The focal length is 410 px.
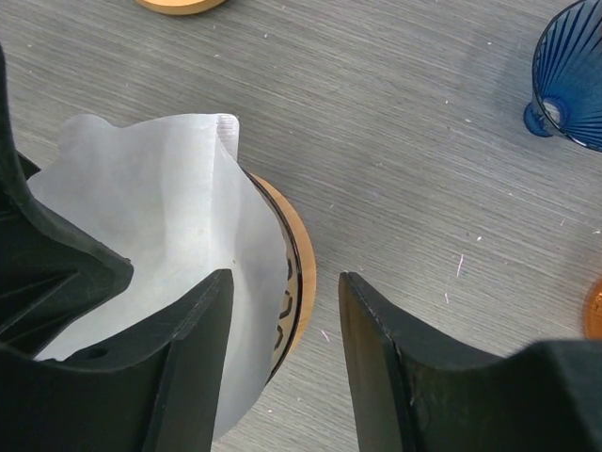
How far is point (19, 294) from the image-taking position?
4.26 inches

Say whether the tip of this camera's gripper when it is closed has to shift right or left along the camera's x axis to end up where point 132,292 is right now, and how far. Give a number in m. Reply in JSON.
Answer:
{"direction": "left", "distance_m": 0.059}

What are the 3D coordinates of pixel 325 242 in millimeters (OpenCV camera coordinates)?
(19, 13, 312)

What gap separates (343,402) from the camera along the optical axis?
0.991ft

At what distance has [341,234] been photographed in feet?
1.025

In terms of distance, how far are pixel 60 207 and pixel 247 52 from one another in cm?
23.0

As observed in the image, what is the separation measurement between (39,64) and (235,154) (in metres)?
0.296

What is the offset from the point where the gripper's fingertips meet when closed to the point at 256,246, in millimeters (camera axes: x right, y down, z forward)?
(-9, -13, -5)

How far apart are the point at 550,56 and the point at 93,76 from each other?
1.107 ft

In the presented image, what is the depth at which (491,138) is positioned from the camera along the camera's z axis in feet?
1.031

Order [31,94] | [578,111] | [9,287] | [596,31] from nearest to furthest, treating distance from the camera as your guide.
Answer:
[9,287] < [596,31] < [578,111] < [31,94]

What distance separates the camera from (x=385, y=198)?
0.313 m

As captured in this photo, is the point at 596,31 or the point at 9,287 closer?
the point at 9,287

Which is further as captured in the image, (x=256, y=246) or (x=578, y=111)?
(x=578, y=111)

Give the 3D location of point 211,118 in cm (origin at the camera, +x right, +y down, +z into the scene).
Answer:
(-2.9, -3.4, 13.0)

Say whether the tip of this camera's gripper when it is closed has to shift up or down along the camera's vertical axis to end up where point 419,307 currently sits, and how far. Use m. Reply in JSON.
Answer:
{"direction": "down", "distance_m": 0.041}

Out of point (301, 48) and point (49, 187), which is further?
point (301, 48)

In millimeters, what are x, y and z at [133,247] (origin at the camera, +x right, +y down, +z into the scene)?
(-62, 8, 149)

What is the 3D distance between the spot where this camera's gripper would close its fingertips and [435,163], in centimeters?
20.9

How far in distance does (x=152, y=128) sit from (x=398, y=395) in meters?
0.110

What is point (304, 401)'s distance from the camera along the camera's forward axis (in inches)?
11.93

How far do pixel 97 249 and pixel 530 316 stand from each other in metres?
0.299

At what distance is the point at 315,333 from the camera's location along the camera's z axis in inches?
12.04

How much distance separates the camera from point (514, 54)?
1.046ft

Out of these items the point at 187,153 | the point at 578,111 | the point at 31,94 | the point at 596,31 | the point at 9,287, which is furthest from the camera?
the point at 31,94

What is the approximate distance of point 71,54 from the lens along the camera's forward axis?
0.332 metres

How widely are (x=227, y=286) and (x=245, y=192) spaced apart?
0.106ft
